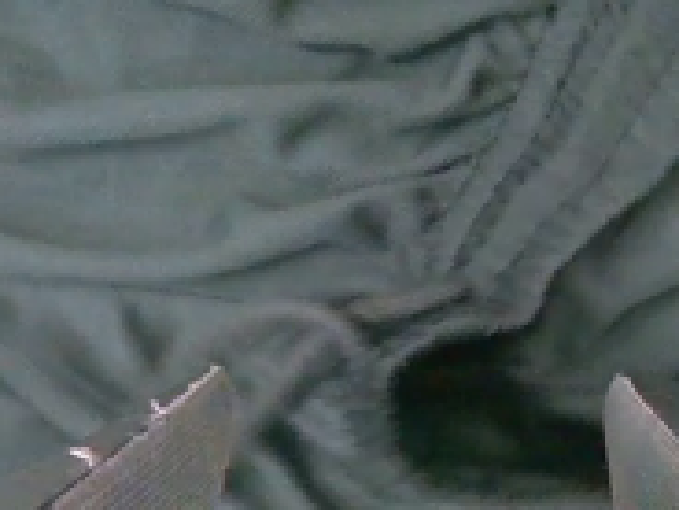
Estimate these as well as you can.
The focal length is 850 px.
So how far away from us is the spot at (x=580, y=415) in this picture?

0.198 m.

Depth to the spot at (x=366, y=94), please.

It's roughly 0.192 m from the lens.

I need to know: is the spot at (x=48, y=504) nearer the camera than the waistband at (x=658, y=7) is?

Yes.

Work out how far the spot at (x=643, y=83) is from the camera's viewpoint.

About 0.176 m.

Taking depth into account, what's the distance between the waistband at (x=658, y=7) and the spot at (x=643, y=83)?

They're about 0.016 m apart.

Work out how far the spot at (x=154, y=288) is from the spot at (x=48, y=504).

Somewhere around 0.123 m.

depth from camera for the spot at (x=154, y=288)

Roughly 0.212 m.

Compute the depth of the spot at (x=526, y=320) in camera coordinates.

0.195 m from the camera.

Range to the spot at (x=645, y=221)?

About 0.186 m.

